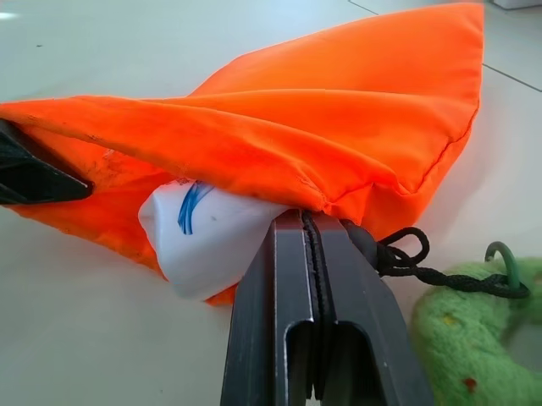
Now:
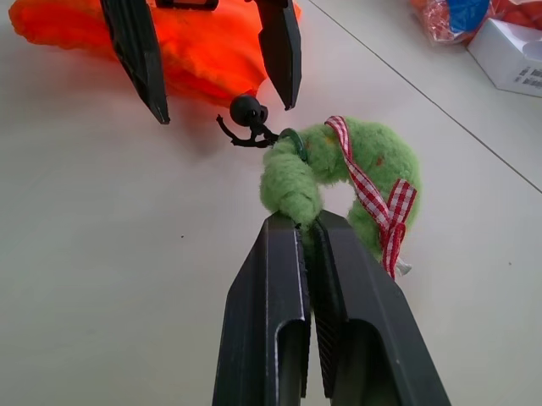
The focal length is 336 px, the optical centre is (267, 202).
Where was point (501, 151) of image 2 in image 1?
out of view
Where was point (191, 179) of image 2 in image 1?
out of view
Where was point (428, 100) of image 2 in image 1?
out of view
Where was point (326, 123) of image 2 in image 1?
moved
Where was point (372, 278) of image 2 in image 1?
on the gripper
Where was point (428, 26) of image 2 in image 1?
out of view
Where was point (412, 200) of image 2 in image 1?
out of view
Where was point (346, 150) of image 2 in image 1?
moved
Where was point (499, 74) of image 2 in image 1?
out of view
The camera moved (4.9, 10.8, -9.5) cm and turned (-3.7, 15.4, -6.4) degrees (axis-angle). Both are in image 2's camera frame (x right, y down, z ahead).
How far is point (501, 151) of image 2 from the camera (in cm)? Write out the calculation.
In image 1: out of view, so can't triangulate
Depth: about 25.1 cm
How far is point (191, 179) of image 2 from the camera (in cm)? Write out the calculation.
In image 1: out of view, so can't triangulate
Depth: about 16.9 cm
